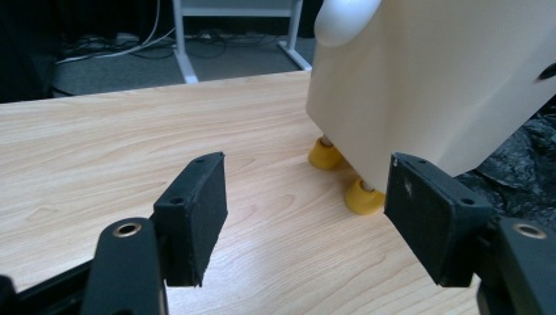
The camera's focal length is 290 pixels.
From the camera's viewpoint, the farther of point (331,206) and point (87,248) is point (331,206).
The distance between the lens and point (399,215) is 9.2 cm.
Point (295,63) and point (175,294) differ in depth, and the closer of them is point (175,294).
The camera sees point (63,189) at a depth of 26.3 cm.
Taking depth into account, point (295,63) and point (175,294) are 184.7 cm apart.
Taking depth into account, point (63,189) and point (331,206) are 25.8 cm apart.
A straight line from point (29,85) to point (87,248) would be 129.2 cm long.
